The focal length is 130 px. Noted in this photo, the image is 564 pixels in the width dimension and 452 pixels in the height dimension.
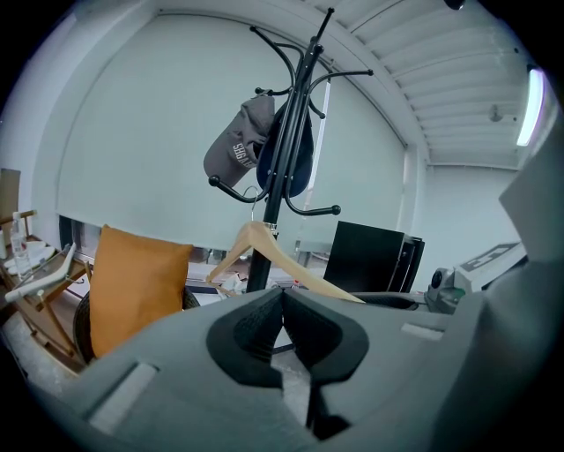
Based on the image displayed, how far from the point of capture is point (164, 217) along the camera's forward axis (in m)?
0.53

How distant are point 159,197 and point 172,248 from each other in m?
0.30

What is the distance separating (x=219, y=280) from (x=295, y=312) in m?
0.88

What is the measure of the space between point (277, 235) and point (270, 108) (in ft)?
1.04

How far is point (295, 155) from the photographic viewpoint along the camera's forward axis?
279 mm

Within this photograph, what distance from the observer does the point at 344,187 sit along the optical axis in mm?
996

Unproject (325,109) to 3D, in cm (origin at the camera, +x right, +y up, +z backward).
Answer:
(34.1, 89.9, -81.5)

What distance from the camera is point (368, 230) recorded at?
1.848 feet

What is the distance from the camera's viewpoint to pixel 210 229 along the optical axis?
0.64 metres

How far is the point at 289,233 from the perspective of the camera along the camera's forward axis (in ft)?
2.76

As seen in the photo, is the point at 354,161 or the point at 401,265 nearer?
the point at 401,265

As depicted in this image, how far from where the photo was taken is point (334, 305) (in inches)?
2.83

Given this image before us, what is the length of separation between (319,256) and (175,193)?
3.553 feet

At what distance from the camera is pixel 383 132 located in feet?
3.98

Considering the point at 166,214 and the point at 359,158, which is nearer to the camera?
the point at 166,214

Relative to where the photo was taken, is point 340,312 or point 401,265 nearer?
point 340,312

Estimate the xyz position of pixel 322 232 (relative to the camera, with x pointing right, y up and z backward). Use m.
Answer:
(0.300, -0.061, -0.962)
